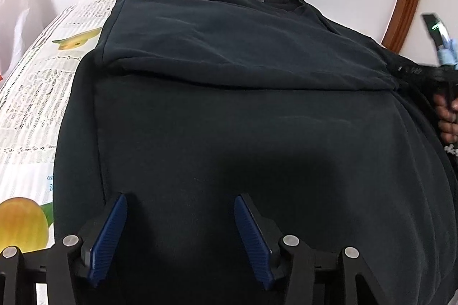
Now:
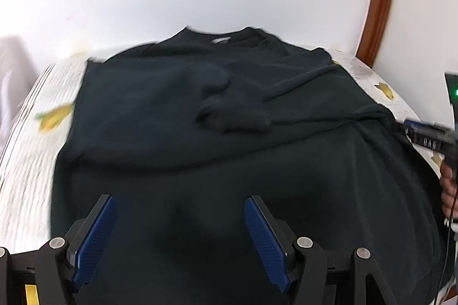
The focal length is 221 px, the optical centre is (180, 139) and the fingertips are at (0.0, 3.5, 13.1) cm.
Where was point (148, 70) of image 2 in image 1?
[188, 5]
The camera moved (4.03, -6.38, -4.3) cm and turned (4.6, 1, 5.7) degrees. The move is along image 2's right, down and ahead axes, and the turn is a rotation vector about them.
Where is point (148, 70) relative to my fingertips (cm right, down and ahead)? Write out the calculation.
Same point in image 1: (188, 5)
Lens distortion: too large to triangulate
Depth by eye: about 34.6 cm
Right of the camera: about -5.2 cm
Down from the camera: about -11.4 cm
Offset = (right, down, depth) - fingertips = (-5.2, -11.4, 34.6) - (0.0, 3.5, 13.1) = (-5.2, -14.9, 21.5) cm
Between the fingers? no
